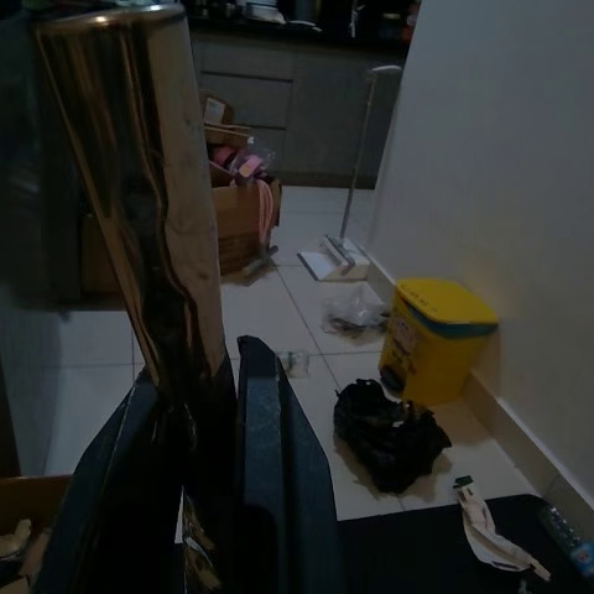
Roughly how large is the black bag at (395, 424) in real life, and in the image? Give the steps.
Actual size: about 18.4 cm
Edges: (356, 453), (419, 407)
Apparent size = sqrt((419 - 356)^2 + (453 - 407)^2) = 78 px
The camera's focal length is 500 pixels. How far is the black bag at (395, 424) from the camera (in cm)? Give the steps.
Depth = focal length * actual size / apparent size = 500 * 18.4 / 78 = 117.9 cm
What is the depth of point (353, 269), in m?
1.79
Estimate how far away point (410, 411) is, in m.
1.14
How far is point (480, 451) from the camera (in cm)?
116.7
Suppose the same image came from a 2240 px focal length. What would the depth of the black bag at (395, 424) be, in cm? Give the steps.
Depth = focal length * actual size / apparent size = 2240 * 18.4 / 78 = 528.4 cm
